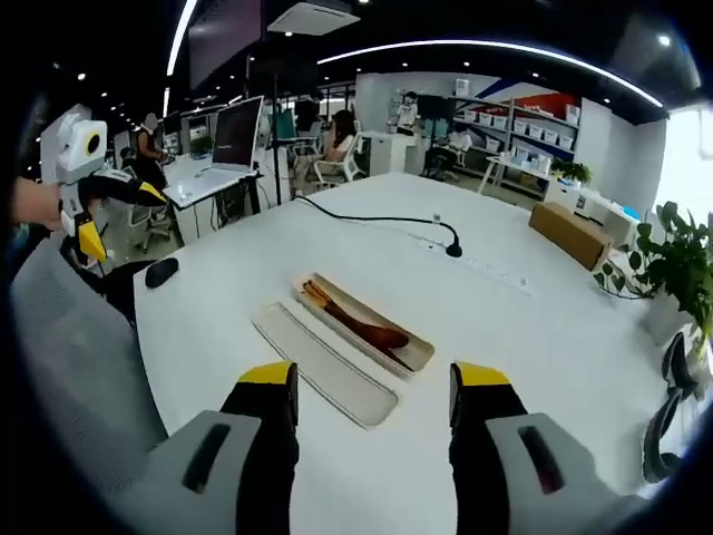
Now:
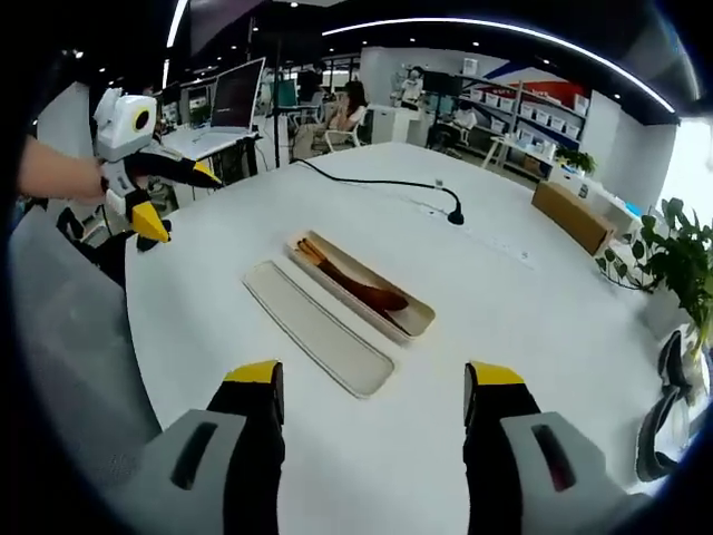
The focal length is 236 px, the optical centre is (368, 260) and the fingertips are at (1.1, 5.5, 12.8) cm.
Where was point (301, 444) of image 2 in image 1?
[313, 469]
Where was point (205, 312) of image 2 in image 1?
[218, 350]
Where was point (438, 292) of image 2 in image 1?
[439, 326]
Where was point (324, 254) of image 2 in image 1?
[329, 296]
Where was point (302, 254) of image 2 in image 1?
[308, 296]
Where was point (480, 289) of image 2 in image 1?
[479, 320]
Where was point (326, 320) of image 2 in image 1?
[333, 358]
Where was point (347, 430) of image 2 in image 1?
[354, 457]
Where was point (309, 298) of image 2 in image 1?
[316, 338]
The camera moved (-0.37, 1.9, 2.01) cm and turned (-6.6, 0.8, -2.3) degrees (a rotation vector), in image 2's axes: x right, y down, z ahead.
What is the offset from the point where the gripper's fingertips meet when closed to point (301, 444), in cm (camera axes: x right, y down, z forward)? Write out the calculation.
Match in image 1: (313, 469)
Lens distortion: too large to triangulate
Depth ≈ 15.7 cm
Right of the camera ≈ -6.0 cm
Down from the camera ≈ 16.6 cm
Offset = (right, down, depth) - fingertips = (-6.0, 16.6, 15.7) - (1.1, 5.5, 12.8) = (-7.1, 11.1, 2.9) cm
If I closed now, would that point be between the fingertips? no
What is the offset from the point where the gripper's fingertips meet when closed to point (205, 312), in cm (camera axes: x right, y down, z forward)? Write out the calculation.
Match in image 1: (218, 350)
Lens distortion: too large to triangulate
Depth ≈ 25.2 cm
Right of the camera ≈ -21.6 cm
Down from the camera ≈ 7.0 cm
Offset = (right, down, depth) - fingertips = (-21.6, 7.0, 25.2) - (1.1, 5.5, 12.8) = (-22.7, 1.5, 12.4) cm
If I closed now, would that point be between the fingertips? no
